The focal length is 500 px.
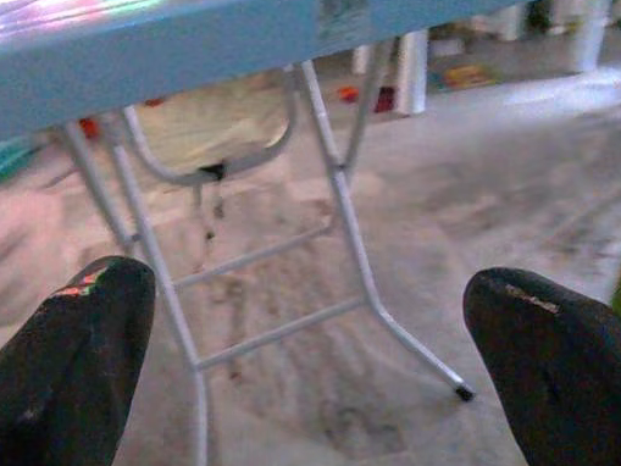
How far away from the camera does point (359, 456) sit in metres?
0.82

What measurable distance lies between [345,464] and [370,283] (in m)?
0.31

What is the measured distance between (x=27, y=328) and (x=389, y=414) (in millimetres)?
885

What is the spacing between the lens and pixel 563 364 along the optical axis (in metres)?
0.07

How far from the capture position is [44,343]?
63mm

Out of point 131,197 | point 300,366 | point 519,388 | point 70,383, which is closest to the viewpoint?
point 70,383

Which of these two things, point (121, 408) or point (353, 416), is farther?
point (353, 416)

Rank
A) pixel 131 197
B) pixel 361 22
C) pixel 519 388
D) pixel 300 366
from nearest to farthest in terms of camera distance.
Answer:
1. pixel 519 388
2. pixel 361 22
3. pixel 131 197
4. pixel 300 366

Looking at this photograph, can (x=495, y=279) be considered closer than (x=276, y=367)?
Yes

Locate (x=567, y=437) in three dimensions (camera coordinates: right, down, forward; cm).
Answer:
(3.6, 2.9, 7.0)

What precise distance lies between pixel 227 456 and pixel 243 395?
120 mm

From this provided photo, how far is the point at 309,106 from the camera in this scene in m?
0.81

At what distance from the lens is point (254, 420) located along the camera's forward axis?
2.912 ft

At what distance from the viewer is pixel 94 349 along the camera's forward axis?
6.7cm

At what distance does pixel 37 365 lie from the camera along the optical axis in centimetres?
5.9

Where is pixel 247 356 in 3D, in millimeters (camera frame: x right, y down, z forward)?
(-130, 254, 999)

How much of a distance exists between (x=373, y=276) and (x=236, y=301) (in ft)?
1.06

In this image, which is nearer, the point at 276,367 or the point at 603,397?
the point at 603,397

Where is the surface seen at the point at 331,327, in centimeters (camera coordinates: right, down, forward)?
(4.3, 20.0, 103.9)

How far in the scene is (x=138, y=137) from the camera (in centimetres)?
72.7

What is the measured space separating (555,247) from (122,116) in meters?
0.98

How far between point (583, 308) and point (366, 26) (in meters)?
0.27

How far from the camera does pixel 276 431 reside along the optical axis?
2.848 feet
